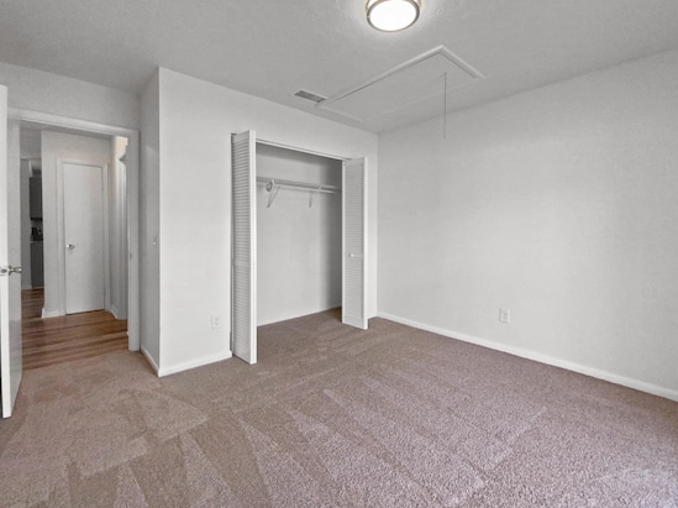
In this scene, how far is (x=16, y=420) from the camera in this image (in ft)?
7.36

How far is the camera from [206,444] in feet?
6.43

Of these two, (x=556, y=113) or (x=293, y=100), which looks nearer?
(x=556, y=113)

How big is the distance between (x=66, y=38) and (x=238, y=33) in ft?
4.05

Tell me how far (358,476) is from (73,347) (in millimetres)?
3437

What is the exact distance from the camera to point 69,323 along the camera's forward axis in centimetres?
454

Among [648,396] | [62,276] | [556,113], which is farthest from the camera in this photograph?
[62,276]

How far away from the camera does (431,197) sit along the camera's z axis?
4.03 m

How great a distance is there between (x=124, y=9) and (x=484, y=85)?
9.25 feet

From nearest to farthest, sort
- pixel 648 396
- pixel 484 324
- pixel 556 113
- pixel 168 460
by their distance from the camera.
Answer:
1. pixel 168 460
2. pixel 648 396
3. pixel 556 113
4. pixel 484 324

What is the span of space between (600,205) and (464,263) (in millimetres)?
1365

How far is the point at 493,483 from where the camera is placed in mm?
1608

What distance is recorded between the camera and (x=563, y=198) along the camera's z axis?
2.92 m

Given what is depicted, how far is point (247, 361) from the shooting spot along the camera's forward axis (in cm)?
315

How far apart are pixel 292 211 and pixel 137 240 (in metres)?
1.88

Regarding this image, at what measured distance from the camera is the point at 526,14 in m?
2.04

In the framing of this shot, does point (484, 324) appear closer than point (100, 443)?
No

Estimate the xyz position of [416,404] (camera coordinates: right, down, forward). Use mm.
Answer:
(563, 1081, 2351)

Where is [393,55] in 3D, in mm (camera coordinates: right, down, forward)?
(427, -1529, 2579)

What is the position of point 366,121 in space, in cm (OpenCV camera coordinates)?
(35, -164, 416)

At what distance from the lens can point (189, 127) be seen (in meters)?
3.02

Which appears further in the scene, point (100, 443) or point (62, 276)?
point (62, 276)

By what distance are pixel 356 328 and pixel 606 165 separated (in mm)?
3031
